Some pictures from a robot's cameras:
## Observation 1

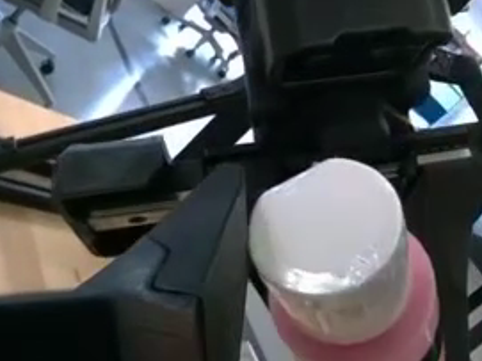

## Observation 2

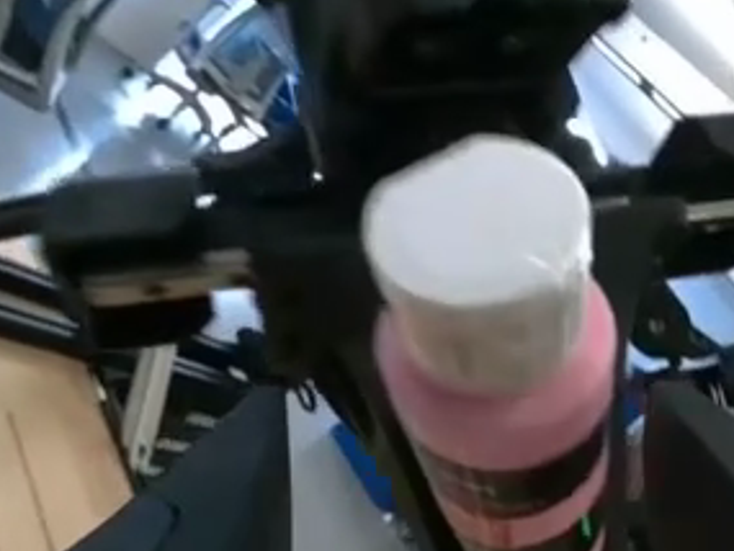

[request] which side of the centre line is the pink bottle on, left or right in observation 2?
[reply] right
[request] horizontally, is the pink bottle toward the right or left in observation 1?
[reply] right
